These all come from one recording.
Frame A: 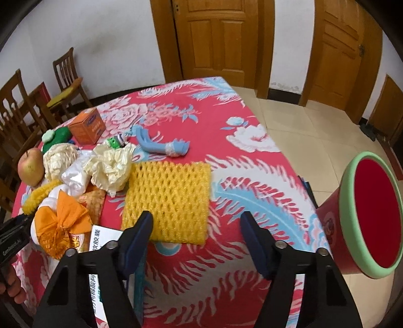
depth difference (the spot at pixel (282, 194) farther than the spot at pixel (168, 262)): 2.5 cm
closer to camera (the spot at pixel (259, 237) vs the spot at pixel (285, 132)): the spot at pixel (259, 237)
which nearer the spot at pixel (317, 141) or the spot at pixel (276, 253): the spot at pixel (276, 253)
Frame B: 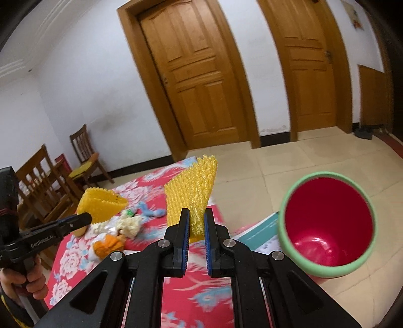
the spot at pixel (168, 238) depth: 8.4 cm
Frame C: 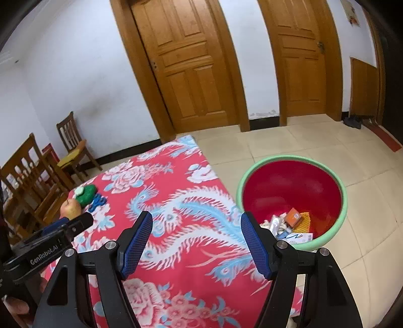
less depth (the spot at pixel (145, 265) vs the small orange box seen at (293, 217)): the spot at pixel (145, 265)
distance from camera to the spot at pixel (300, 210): 41.5 cm
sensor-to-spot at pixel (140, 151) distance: 182.1 cm
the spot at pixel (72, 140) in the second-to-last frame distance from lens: 162.3 cm
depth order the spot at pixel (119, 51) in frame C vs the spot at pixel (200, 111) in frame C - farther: the spot at pixel (200, 111) in frame C
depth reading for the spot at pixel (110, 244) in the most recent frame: 7.2 cm
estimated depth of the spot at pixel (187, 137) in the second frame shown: 190.3 cm
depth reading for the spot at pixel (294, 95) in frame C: 142.1 cm
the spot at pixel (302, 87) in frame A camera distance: 105.7 cm
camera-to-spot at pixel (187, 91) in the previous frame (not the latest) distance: 156.8 cm
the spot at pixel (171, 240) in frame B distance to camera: 8.1 cm
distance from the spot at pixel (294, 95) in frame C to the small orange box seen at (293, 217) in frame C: 170.0 cm
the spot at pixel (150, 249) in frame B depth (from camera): 7.0 cm
